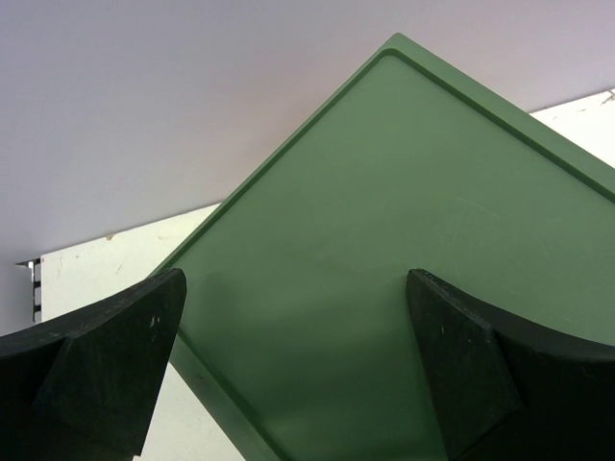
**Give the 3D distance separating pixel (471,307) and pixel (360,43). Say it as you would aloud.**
Twenty centimetres

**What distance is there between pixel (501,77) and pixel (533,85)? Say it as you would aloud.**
Five centimetres

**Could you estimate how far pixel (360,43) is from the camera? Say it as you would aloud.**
Twenty-four centimetres

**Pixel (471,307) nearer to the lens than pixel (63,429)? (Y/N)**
N

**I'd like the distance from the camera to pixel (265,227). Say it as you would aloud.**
Sixteen centimetres

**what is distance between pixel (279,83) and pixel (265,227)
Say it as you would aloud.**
Fourteen centimetres

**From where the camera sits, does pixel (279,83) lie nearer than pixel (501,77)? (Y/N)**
Y

